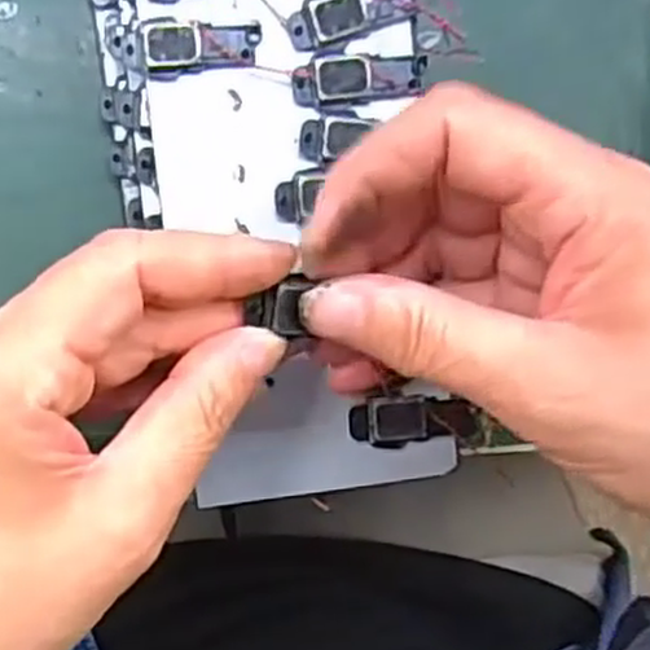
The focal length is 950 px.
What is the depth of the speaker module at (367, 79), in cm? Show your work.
Edge pixels: (291, 85), (423, 73)
Physical span ≈ 3.9 cm
Span in pixels = √((423 - 291)² + (85 - 73)²) = 133 px
Depth = focal length · physical span / span in pixels = 950 · 3.9 / 133 = 27.9 cm
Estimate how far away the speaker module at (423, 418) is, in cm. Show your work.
Edge pixels: (348, 424), (481, 418)
Physical span ≈ 4.0 cm
Span in pixels = √((481 - 348)² + (424 - 418)²) = 133 px
Depth = focal length · physical span / span in pixels = 950 · 4.0 / 133 = 28.6 cm
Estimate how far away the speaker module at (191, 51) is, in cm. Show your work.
Edge pixels: (122, 42), (258, 48)
Physical span ≈ 4.0 cm
Span in pixels = √((258 - 122)² + (48 - 42)²) = 136 px
Depth = focal length · physical span / span in pixels = 950 · 4.0 / 136 = 27.9 cm
